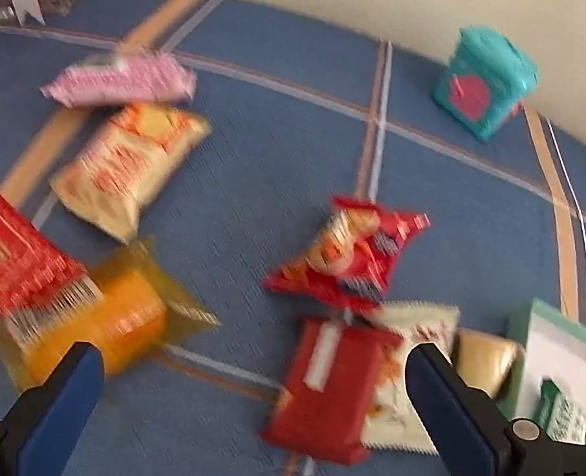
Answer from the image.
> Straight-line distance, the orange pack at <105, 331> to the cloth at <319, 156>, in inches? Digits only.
7.5
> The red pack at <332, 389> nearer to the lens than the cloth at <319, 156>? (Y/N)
Y
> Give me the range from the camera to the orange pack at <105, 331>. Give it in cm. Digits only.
15.5
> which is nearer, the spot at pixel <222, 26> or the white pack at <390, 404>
white pack at <390, 404>
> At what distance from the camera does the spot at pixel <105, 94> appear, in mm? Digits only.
233
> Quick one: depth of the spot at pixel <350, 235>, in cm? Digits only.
20.6
